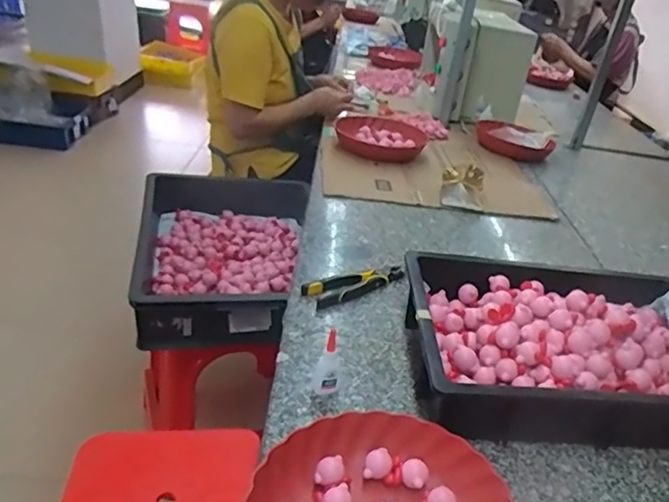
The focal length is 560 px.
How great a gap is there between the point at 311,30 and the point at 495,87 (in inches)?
50.56

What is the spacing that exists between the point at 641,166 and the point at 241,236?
1.316 m

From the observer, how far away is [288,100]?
63.82 inches

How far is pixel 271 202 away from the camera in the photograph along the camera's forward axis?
1.566 metres

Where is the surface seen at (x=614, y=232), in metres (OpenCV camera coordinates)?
(0.633, -0.043, 1.210)

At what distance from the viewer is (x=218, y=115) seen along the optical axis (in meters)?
1.623

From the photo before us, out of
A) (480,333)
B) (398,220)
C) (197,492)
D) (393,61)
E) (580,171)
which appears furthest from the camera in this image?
(393,61)

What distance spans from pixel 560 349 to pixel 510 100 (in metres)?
1.309

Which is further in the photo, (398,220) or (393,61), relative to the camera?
(393,61)

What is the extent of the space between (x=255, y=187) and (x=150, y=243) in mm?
378

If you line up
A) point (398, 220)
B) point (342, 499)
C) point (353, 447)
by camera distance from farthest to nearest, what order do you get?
point (398, 220) → point (353, 447) → point (342, 499)

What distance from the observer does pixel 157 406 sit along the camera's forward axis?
1.215 m

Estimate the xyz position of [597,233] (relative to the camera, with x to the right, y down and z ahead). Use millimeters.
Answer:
(581, -40, 1187)

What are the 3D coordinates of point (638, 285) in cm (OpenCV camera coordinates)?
(48.6, 5.3, 83.9)

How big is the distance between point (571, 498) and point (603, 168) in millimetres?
1380

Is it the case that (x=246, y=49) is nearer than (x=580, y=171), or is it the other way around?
(x=246, y=49)

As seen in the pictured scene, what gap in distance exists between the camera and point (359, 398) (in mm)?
667

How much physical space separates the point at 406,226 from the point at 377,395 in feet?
1.671

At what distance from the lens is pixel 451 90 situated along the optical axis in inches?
67.10

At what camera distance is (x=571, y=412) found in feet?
1.940

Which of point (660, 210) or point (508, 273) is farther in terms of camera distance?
point (660, 210)

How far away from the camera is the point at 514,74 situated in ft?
5.744

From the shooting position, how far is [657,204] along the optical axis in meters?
1.443
